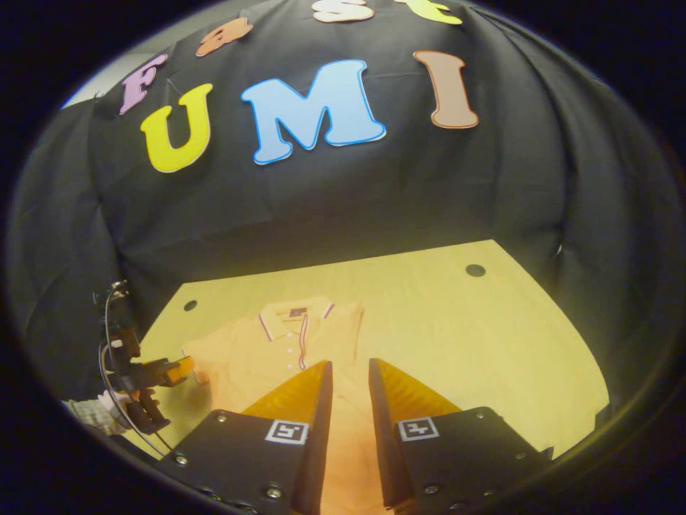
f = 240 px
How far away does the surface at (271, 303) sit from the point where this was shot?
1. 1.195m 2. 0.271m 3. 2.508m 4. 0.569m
4
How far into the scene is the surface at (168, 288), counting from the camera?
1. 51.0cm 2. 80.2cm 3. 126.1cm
2
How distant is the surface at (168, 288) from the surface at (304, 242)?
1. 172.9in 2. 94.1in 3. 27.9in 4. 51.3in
3
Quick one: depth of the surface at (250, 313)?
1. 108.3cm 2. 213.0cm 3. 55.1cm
3
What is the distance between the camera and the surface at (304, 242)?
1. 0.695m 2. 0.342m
1
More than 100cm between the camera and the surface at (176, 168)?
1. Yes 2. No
2
